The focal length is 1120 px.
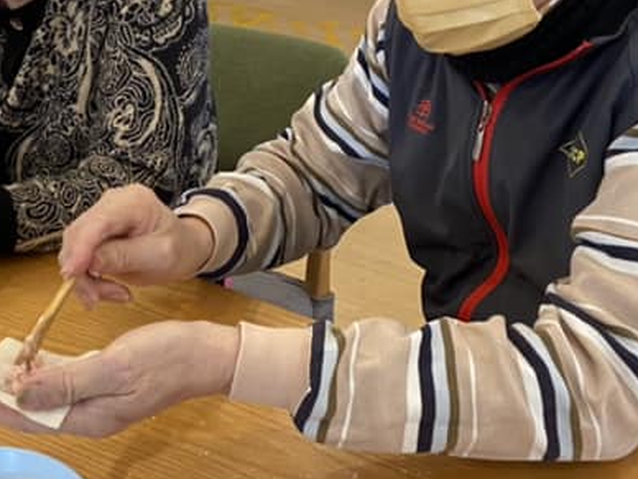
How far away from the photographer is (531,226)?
3.58ft

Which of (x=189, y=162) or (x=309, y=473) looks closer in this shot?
(x=309, y=473)

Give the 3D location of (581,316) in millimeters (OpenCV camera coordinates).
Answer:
(205, 60, 901)

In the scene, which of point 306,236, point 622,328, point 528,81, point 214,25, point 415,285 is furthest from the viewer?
point 415,285

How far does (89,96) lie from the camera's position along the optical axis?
1.38m

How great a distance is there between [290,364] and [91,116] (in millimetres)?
617

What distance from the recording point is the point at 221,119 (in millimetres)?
1740

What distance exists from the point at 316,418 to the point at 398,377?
0.23 ft

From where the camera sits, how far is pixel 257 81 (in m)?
1.70

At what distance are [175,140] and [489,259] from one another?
407mm

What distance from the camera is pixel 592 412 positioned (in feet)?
2.86

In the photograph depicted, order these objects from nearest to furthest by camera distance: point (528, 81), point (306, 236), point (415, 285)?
point (528, 81) < point (306, 236) < point (415, 285)

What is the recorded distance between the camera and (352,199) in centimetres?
133

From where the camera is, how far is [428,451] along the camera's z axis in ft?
2.90

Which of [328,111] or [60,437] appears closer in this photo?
[60,437]

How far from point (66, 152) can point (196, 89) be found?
0.61 ft

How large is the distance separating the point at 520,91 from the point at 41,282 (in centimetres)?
54

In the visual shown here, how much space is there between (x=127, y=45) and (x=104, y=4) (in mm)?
68

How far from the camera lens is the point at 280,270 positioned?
6.12 ft

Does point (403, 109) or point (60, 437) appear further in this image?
point (403, 109)

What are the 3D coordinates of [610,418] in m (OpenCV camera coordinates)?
(0.22, 0.14, 0.88)

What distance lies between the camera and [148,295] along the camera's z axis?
1.15 m

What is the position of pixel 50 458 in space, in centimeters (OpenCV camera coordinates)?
(-22, 18, 90)
